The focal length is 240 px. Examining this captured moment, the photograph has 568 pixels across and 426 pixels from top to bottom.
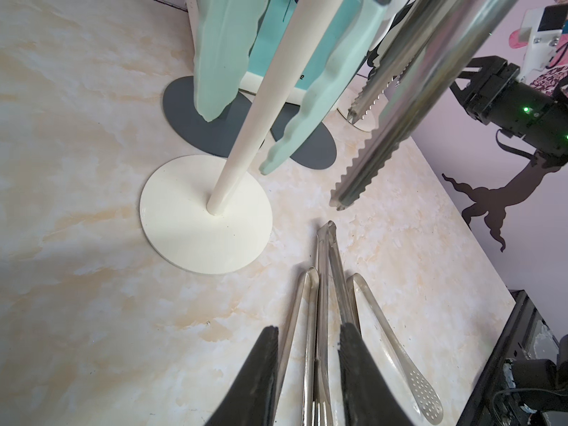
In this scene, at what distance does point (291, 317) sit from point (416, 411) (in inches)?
7.73

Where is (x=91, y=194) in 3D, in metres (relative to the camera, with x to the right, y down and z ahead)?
(-0.170, -0.016, 0.229)

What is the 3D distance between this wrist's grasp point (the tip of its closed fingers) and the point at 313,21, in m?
0.140

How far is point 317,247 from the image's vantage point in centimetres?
32.1

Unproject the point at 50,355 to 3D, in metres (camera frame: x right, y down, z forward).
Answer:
(-0.153, 0.088, 0.177)

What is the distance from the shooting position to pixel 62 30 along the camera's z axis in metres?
0.287

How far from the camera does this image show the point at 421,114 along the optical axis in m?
0.079

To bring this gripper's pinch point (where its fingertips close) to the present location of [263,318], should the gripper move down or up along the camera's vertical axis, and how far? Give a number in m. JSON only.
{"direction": "down", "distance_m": 0.054}

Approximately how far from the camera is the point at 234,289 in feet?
0.816

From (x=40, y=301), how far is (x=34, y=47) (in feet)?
0.805

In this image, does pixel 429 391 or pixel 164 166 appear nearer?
pixel 164 166

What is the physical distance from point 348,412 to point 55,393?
19.5 cm

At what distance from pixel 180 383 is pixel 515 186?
0.807 m

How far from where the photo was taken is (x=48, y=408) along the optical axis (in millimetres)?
167

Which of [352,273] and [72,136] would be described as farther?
[352,273]

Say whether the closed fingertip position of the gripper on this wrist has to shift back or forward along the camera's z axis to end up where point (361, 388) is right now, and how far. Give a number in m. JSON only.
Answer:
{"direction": "back", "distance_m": 0.033}

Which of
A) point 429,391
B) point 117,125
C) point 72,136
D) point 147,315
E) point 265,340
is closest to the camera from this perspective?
point 265,340

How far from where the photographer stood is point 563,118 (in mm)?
263

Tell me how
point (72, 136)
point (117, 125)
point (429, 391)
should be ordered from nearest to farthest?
point (72, 136) → point (117, 125) → point (429, 391)

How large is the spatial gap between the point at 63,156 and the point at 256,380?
26.7 cm

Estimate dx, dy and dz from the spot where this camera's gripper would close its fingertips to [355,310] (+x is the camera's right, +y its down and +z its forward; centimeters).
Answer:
(8.3, 6.9, 20.4)

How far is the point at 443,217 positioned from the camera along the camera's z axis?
1.793 feet

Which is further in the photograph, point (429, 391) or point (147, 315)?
point (429, 391)

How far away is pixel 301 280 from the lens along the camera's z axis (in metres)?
0.284

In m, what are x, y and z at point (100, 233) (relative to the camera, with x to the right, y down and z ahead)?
(-0.154, 0.016, 0.219)

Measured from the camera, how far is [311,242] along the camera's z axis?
0.321 meters

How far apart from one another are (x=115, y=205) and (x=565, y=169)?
858 millimetres
